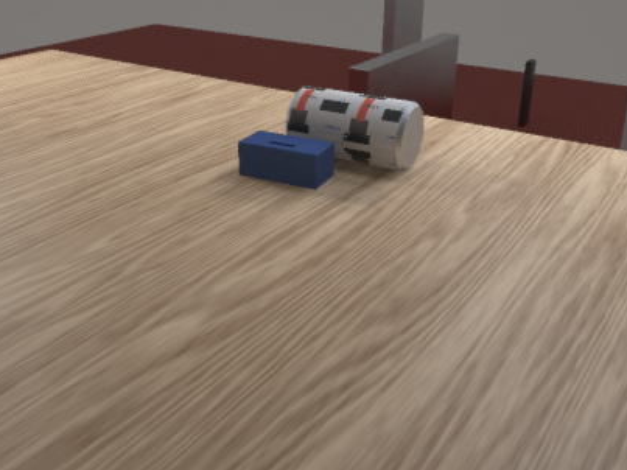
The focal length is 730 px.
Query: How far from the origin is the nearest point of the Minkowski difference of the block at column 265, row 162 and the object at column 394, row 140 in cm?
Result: 2
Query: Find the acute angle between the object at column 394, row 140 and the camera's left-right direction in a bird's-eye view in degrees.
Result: 28
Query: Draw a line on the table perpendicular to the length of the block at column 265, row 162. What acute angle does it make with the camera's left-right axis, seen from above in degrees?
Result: 66
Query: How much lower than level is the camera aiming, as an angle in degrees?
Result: 26
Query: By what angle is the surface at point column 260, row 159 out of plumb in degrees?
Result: 0
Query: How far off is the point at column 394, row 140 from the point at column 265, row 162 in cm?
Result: 12
